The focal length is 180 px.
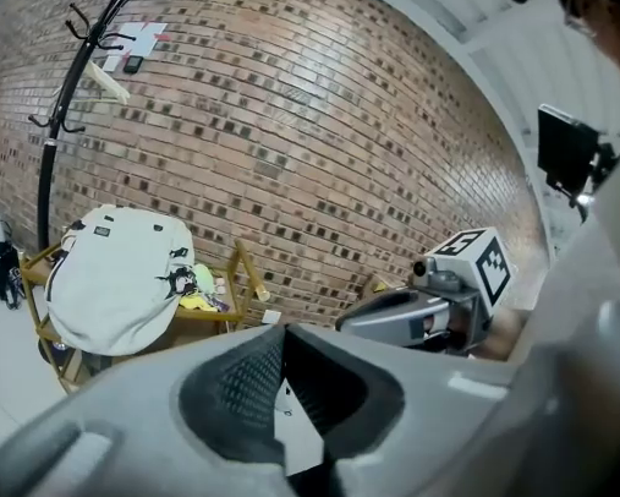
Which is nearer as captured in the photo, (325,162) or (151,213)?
(151,213)

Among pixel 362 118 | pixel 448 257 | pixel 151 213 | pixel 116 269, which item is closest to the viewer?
pixel 448 257

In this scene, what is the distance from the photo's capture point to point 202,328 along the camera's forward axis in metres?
0.618

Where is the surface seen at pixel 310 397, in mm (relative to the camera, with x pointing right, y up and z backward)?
(2, -80, -85)

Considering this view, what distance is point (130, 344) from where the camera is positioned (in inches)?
9.34

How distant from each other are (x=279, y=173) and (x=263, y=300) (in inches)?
22.11

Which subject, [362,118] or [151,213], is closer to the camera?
[151,213]

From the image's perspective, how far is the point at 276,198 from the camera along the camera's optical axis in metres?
0.790

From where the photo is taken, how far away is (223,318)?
463 mm

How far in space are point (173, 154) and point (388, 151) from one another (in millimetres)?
1028

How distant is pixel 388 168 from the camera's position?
89.0cm

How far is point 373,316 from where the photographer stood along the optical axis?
16.0 cm

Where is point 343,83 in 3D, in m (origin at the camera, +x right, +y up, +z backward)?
(0.180, 0.771, -0.690)

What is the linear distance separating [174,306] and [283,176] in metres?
0.646

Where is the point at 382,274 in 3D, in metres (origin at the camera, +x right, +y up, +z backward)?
(0.439, -0.161, -1.099)

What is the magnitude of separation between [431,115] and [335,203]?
83.4cm

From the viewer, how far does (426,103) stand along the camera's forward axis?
0.830m

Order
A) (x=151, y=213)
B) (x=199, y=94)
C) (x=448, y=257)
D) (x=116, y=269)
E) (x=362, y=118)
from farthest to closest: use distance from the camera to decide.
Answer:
(x=362, y=118)
(x=199, y=94)
(x=151, y=213)
(x=116, y=269)
(x=448, y=257)

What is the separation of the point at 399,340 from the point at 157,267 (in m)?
0.547

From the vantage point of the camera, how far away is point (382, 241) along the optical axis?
1.020 metres

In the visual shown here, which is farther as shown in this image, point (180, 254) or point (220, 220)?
point (220, 220)

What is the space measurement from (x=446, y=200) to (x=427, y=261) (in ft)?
4.014

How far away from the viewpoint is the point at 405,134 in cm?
85.5
